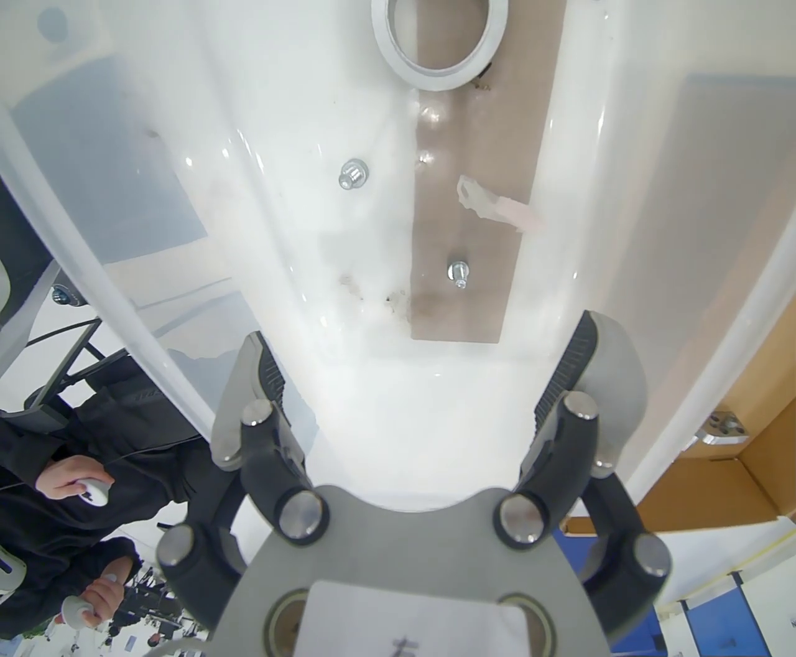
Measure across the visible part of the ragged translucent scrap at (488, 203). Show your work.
Real size ≈ 4.9 cm
Endpoints: (456, 188), (537, 227)
Size in the image = √((537 - 456)² + (227 - 188)²) = 90 px
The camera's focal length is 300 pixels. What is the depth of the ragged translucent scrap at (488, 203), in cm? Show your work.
Distance = focal length · real size / size in the image = 300 · 4.9 / 90 = 16.3 cm
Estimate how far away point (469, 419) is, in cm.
26.9
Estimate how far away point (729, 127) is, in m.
0.105
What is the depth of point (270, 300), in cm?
19.7
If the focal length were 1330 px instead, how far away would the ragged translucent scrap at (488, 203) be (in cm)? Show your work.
Distance = focal length · real size / size in the image = 1330 · 4.9 / 90 = 72.4 cm
